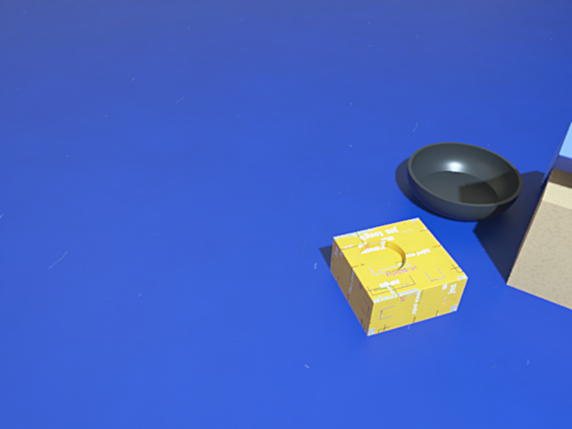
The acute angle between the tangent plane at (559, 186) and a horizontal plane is 0°.
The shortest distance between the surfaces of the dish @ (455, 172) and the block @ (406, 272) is 0.040 metres.
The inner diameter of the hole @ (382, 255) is 0.030 metres.
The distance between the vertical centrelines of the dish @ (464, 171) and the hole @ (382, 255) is 0.134 metres.
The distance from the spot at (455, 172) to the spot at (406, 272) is 0.170 metres.
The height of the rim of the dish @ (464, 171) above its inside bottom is 0.022 metres.
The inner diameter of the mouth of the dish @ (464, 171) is 0.084 metres.
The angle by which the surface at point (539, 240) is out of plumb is 0°.
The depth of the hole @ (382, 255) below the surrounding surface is 0.006 metres.
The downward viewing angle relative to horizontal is 40°.
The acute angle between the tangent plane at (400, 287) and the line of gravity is 90°.
